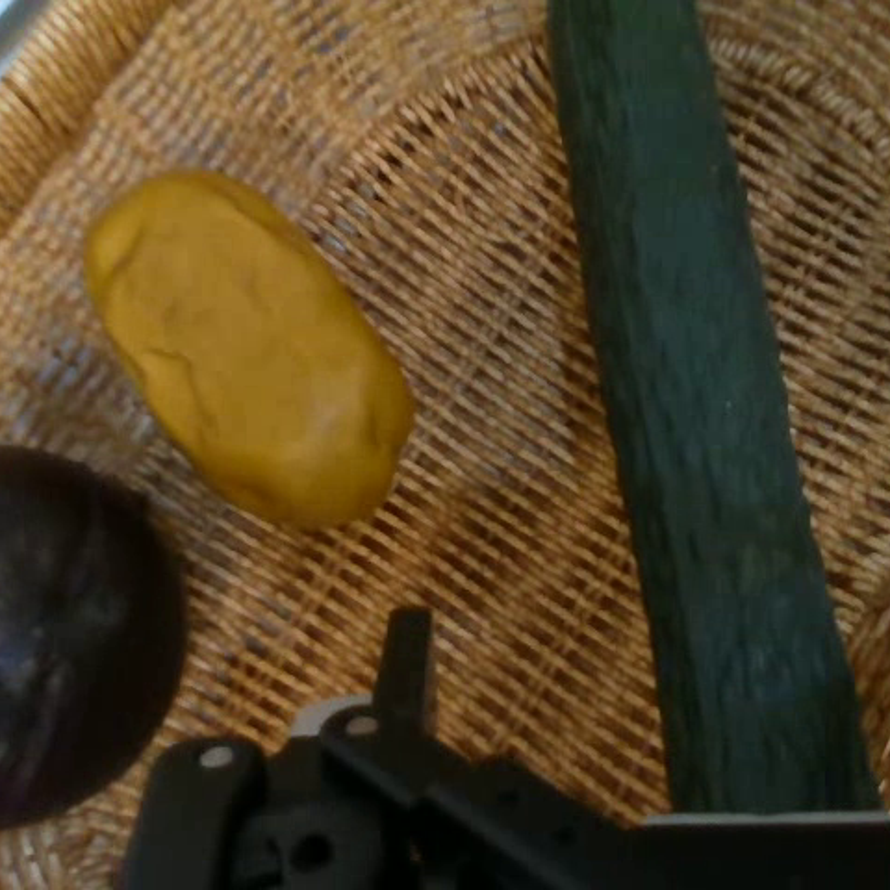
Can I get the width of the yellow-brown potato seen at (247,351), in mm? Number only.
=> 50
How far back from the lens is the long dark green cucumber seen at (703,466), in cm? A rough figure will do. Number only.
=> 22
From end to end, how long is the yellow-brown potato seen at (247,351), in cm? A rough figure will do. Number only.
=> 9
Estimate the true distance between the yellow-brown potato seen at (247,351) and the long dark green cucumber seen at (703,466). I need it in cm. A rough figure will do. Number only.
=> 10
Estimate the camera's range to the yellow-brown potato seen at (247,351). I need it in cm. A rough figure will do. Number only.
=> 24
